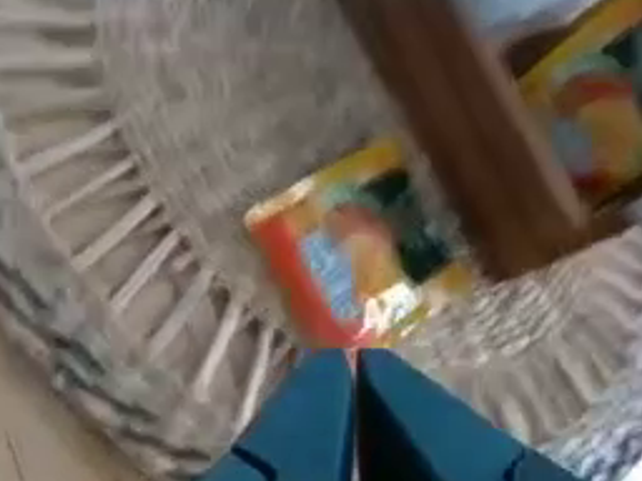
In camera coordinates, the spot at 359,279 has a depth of 0.287 m.
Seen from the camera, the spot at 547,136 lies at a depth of 0.316 m.
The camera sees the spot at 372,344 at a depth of 0.281 m.
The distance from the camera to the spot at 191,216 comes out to 0.268 m.
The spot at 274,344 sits 0.268 m from the camera.
